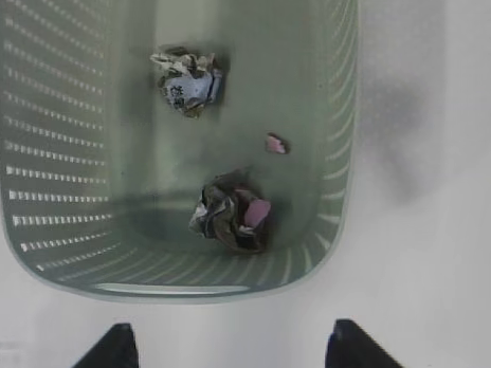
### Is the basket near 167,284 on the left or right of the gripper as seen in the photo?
left

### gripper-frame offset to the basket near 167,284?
1.0 inches to the left, 1.7 inches down and 3.9 inches forward

